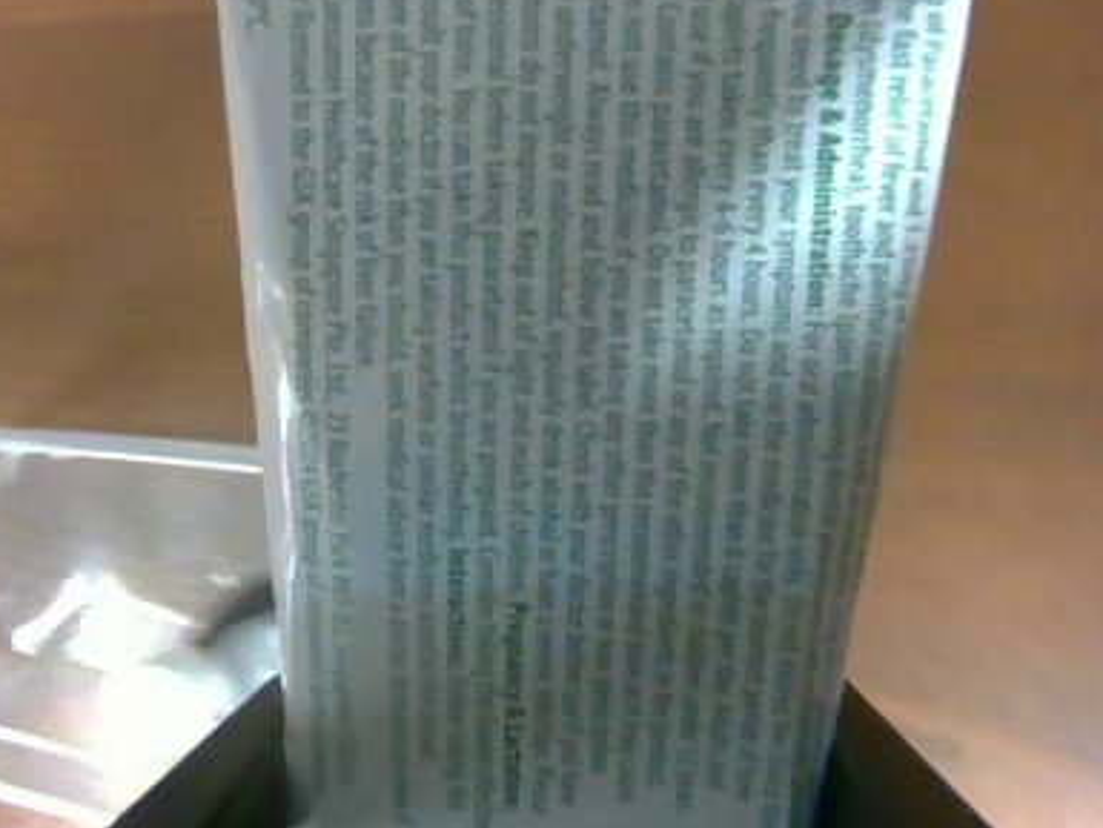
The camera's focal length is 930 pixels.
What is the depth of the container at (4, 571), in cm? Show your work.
Real span ≈ 18.7 cm
Edges: (4, 800), (31, 434)
Apparent span = √((31 − 4)² + (800 − 434)²) = 367 px
Depth = focal length × real span ÷ apparent span = 930 × 18.7 ÷ 367 = 47.4 cm
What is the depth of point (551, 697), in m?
0.072
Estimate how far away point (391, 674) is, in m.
0.074
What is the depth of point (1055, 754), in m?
0.304
